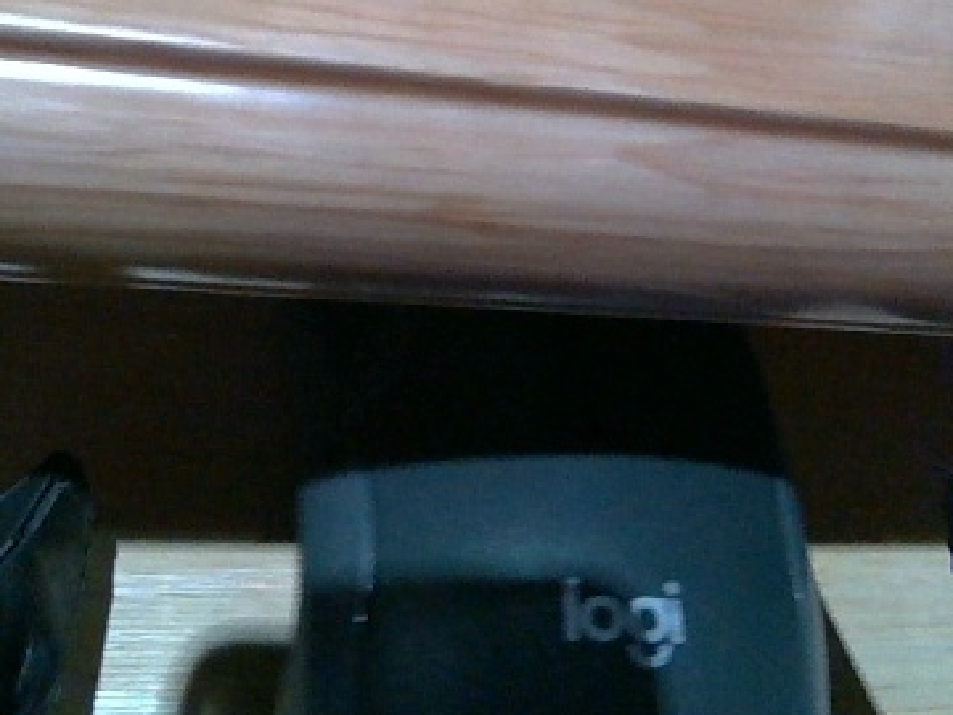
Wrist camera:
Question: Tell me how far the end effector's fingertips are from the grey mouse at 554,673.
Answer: 1.7 cm

